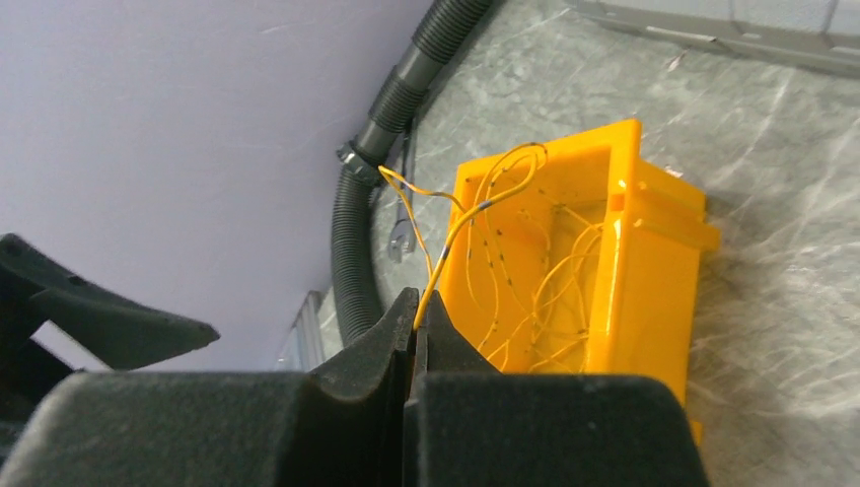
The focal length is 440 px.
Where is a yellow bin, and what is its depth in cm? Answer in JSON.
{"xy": [571, 274], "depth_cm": 27.7}
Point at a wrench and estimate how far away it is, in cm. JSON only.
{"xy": [402, 240], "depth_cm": 47.7}
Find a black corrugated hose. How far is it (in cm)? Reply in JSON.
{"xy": [416, 78], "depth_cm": 46.1}
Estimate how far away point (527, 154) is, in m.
0.218
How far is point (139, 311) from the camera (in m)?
0.263
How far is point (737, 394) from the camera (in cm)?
19.1
